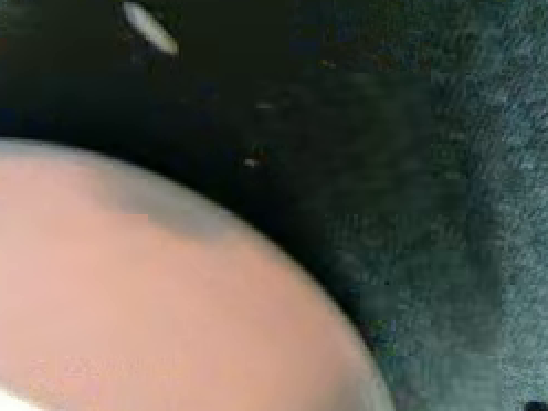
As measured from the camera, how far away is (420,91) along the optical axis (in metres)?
0.087

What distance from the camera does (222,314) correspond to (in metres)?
0.082

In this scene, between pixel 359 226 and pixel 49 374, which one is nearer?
pixel 49 374

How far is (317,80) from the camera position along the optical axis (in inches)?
3.58

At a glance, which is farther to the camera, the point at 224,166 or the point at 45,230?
the point at 224,166

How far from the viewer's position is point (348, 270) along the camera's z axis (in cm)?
10.6

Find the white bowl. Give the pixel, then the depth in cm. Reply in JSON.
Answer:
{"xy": [58, 299], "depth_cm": 7.7}

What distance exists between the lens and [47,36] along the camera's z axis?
0.101 metres

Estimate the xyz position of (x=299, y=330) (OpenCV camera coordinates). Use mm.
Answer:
(3, 15, 88)

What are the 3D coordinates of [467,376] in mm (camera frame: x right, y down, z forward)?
(31, 27, 111)

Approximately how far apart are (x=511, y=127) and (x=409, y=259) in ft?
0.085

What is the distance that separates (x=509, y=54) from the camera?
8.0 cm

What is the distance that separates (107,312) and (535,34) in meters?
0.055

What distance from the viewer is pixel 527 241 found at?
9.3cm

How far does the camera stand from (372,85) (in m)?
0.089

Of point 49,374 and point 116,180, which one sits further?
point 116,180

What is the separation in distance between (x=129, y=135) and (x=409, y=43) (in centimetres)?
4.3
